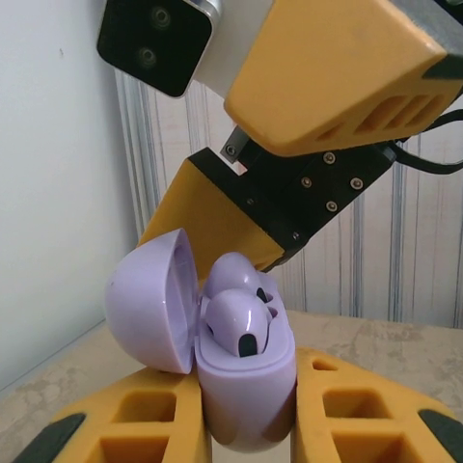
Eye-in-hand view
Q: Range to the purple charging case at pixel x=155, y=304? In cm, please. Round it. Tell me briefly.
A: The distance between the lens and the purple charging case at pixel x=155, y=304 is 7 cm.
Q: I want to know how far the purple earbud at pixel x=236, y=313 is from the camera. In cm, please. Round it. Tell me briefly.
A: The z-distance from the camera to the purple earbud at pixel x=236, y=313 is 7 cm.
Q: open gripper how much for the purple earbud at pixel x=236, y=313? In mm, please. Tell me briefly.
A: The span of the purple earbud at pixel x=236, y=313 from edge to edge is 12 mm.
